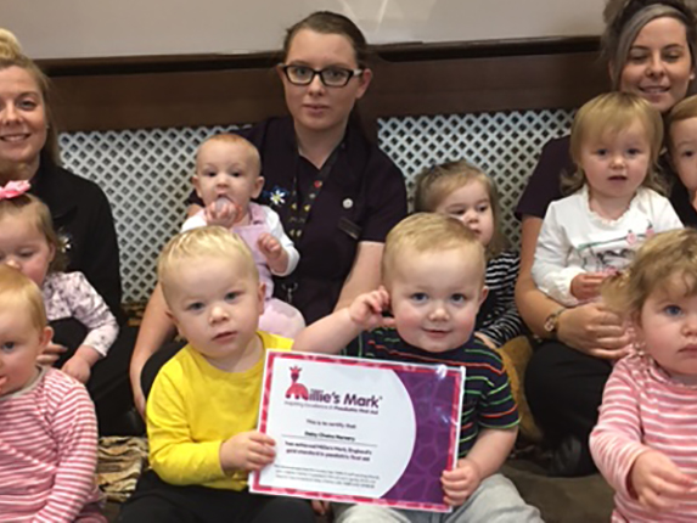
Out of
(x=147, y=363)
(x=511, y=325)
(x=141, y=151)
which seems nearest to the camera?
(x=147, y=363)

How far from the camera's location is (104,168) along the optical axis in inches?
107

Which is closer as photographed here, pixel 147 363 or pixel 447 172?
pixel 147 363

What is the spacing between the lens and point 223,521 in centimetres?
156

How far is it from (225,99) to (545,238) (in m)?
1.12

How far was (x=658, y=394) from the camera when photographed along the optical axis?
1408 millimetres

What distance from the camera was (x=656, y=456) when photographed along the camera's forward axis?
1292 millimetres

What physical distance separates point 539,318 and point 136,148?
1421 millimetres

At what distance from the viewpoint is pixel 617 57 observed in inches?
91.9

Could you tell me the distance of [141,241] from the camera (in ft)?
9.09

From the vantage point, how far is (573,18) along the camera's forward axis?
279 cm

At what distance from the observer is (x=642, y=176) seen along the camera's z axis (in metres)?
2.02

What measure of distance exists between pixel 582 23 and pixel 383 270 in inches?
64.1

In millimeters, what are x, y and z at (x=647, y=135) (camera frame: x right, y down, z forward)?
(726, -306, 1998)

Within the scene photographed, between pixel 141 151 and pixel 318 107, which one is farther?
pixel 141 151

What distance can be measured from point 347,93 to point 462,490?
1.13m

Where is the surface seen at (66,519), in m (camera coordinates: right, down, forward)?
(-0.53, 0.49, 1.55)

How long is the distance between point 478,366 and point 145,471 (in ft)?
2.33

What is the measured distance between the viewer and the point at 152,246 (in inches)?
109

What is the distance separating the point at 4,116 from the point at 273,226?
0.74 m

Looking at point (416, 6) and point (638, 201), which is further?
point (416, 6)

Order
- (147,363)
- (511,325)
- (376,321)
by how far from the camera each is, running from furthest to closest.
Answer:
(511,325)
(147,363)
(376,321)

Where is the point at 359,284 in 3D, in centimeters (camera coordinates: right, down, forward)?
(3, 6, 218)
